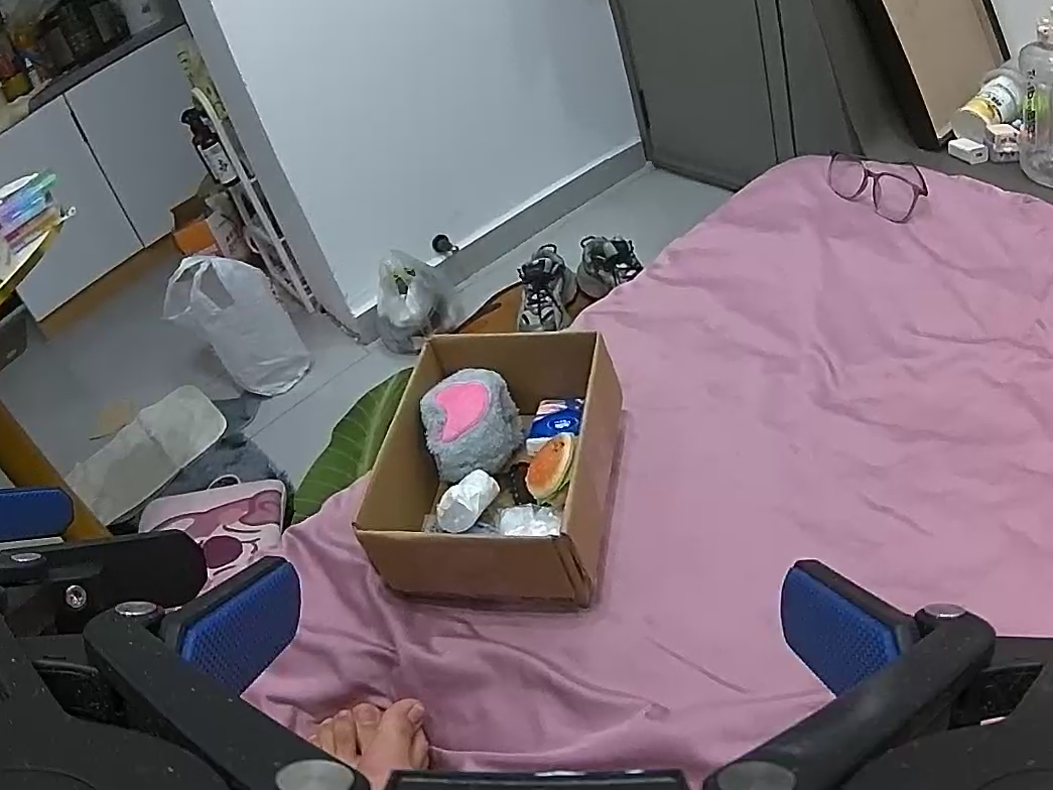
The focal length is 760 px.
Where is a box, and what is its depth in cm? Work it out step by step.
Location: (546, 366)
Edges: (378, 455), (610, 474)
Size in the image = √((610 - 378)² + (474 - 455)²) = 233 px
True size ≈ 17.7 cm
Depth = focal length · true size / size in the image = 760 · 17.7 / 233 = 57.7 cm
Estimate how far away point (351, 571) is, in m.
0.60
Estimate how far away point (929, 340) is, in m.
0.61
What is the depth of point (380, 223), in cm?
162.8
